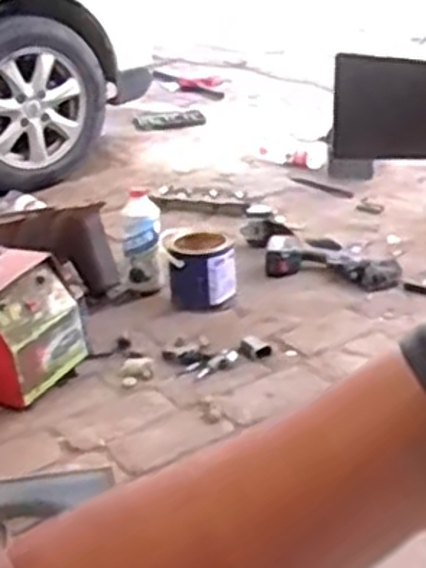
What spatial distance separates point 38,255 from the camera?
74.87 inches

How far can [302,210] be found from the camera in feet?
9.286

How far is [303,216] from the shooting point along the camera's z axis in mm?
2783

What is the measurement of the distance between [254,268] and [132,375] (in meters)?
0.570

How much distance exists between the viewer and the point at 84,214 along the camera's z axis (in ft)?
6.995

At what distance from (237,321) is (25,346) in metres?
0.592

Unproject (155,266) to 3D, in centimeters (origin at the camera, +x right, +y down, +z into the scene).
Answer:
(-14.8, -4.5, 233.9)

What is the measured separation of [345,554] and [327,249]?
2.065m

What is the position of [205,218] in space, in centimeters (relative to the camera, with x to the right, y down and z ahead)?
(-2.5, -20.1, 283.5)

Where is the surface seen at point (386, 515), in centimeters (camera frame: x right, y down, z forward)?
(7.2, 9.7, 40.6)

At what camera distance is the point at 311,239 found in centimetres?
256.4

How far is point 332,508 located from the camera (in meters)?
0.410

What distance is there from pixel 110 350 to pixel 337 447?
1.706 m

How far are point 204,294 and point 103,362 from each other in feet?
1.066

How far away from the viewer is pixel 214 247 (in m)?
2.225

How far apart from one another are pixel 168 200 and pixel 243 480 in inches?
99.28

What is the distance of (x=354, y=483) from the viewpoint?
1.326ft

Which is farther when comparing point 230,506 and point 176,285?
point 176,285

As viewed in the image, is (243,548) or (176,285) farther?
(176,285)

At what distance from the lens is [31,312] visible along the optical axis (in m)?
1.853
